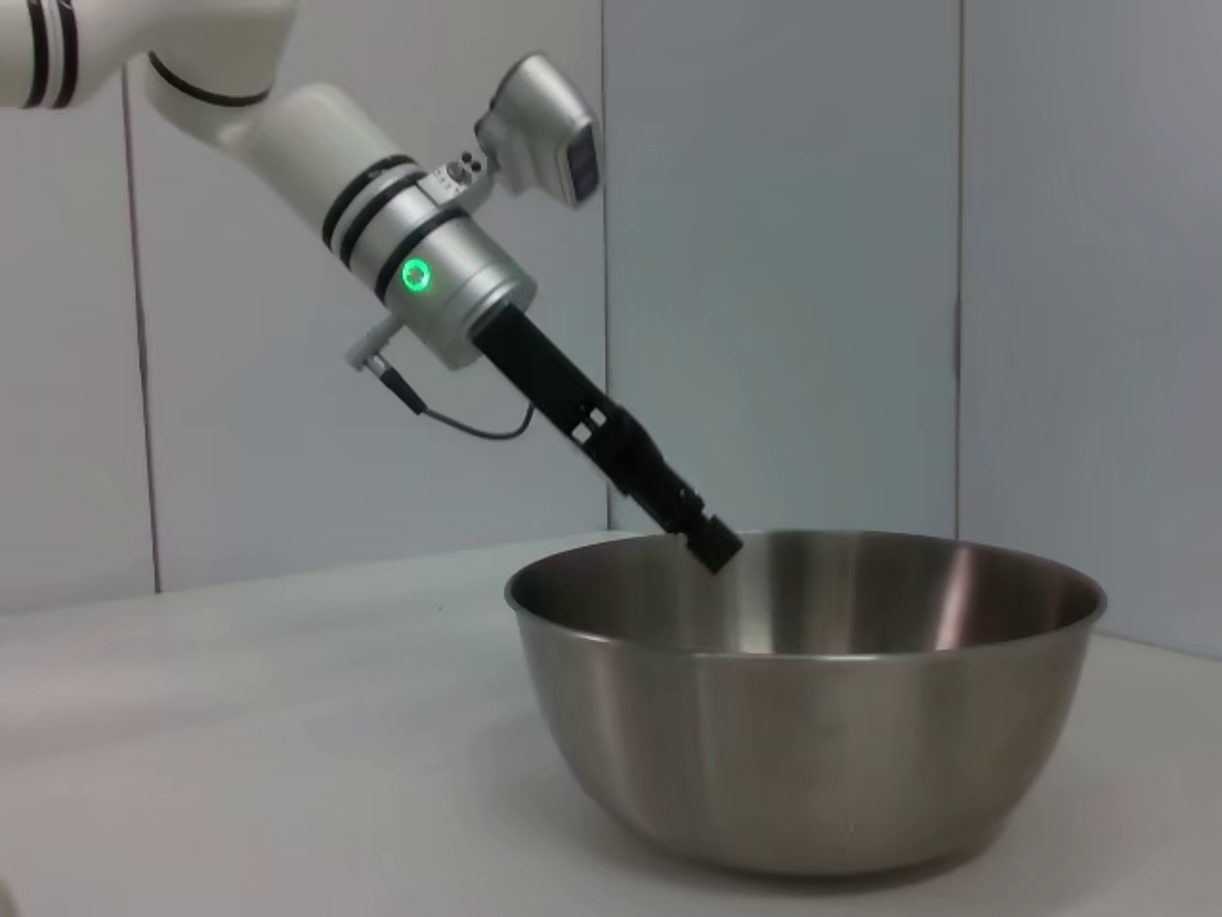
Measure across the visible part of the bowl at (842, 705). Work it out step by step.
Actual span ≈ 18.3 cm
Edge pixels: (541, 703), (1070, 703)
Span in the image = 1070 − 541 = 529 px
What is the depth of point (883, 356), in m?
0.814
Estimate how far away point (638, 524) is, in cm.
108.2
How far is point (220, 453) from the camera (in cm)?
88.5
